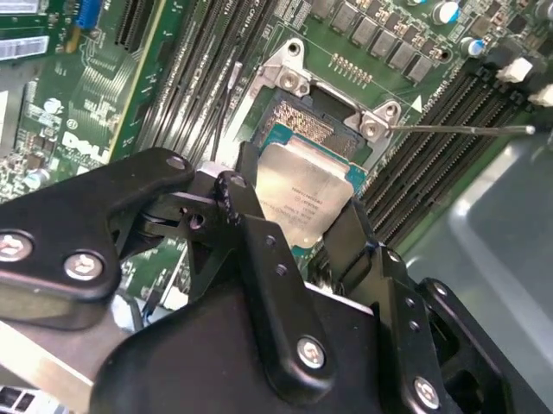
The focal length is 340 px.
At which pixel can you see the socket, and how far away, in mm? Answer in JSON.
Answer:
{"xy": [316, 125], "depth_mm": 173}

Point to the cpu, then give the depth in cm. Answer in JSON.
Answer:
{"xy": [316, 191], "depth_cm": 14.3}

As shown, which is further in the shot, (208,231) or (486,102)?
(486,102)

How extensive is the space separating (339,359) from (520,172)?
15.4 cm

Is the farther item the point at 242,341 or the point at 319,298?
the point at 319,298

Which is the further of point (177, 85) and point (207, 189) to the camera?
point (177, 85)

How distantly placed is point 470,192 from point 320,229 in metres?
0.097

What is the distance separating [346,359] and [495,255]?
0.122 m

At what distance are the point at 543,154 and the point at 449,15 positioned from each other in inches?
3.16

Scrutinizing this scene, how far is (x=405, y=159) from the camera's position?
17.8 centimetres

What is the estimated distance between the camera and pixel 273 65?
0.528 feet

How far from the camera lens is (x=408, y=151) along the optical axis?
17.6 centimetres

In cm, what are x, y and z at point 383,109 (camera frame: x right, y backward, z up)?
(5.4, -16.9, 4.7)

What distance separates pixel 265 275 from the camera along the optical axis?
0.241ft

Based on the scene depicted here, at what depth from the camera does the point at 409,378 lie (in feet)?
0.222

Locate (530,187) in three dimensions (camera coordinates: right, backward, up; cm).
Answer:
(12.0, -15.9, 0.8)

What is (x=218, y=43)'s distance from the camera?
0.156m

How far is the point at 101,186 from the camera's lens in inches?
3.14

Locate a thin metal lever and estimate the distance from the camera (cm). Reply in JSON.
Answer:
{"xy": [457, 128], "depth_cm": 12.6}

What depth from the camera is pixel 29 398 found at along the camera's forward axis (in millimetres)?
218
